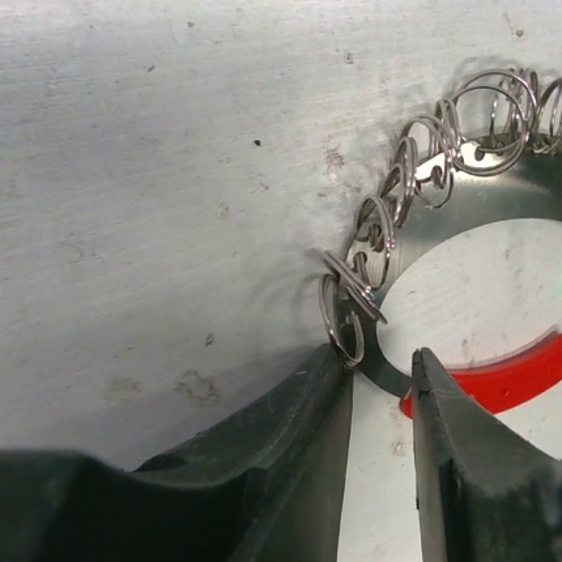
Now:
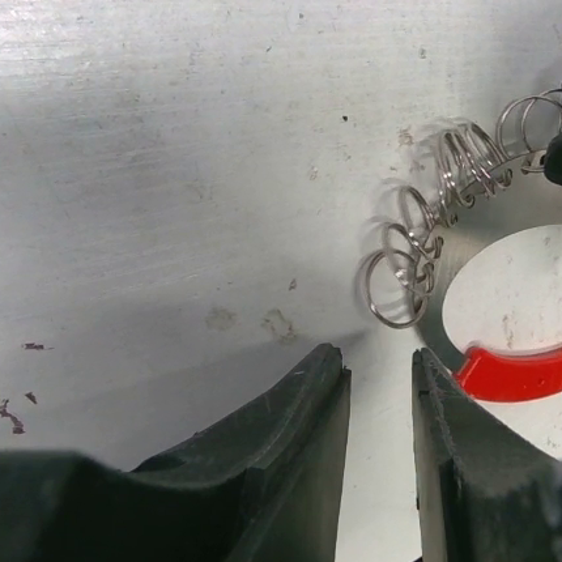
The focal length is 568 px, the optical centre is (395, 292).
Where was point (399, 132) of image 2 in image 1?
[326, 153]
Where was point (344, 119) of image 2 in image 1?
[256, 144]
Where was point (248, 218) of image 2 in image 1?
[145, 272]
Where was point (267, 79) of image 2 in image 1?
[152, 104]
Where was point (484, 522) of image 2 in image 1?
on the gripper
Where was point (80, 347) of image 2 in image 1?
out of view
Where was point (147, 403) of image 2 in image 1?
hidden
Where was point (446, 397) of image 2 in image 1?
on the gripper
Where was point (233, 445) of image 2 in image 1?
on the gripper
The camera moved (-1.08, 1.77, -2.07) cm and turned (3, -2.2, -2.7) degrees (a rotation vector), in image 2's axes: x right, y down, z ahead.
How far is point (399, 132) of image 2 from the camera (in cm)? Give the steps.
In image 1: (326, 153)
Lens distortion: small
Without the rotation = (326, 153) rotated by (-3, 2.2, 2.7) degrees = (355, 182)
Parallax in y = 182 − 132 = 50 px
Pixels from centre = 182 − 292 = -110 px
Depth = (focal length × move down − pixels from centre × move ahead) ÷ parallax = (568 × 1.77 − (-110) × (-2.07)) ÷ 50 = (1005.36 − 227.7) ÷ 50 = 777.66 ÷ 50 = 15.6 cm
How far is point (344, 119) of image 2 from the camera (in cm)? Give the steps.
In image 1: (256, 144)
Lens distortion: small
Without the rotation = (256, 144) rotated by (-3, 2.2, 2.7) degrees = (287, 171)
Parallax in x = 287 − 344 = -57 px
Pixels from centre = 287 − 395 = -108 px
Depth = (focal length × move right − pixels from centre × move ahead) ÷ parallax = (568 × (-1.08) − (-108) × (-2.07)) ÷ (-57) = (-613.44 − 223.56) ÷ (-57) = -837 ÷ (-57) = 14.7 cm
